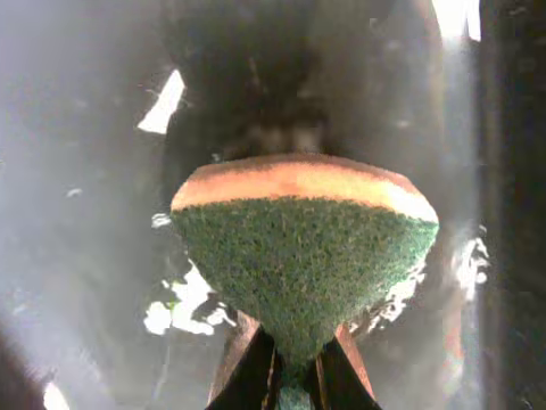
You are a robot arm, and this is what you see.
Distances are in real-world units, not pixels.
How far apart, point to point, are the spot at (57, 376) and the spot at (94, 320)?
Answer: 30 millimeters
how far between the spot at (408, 353) and the spot at (148, 114)
Answer: 132 millimeters
How far away from the viewer does the spot at (94, 320) sit?
Answer: 133 millimeters
How far does the camera sit from the spot at (324, 229)?
Answer: 72 millimeters
